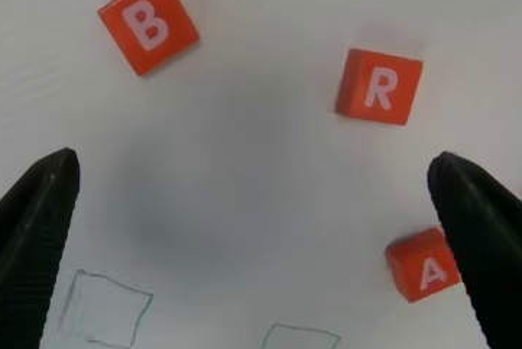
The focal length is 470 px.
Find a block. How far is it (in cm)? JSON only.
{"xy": [146, 19], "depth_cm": 18.1}
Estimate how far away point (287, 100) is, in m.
0.216
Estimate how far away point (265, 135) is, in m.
0.220
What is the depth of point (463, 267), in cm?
10.7
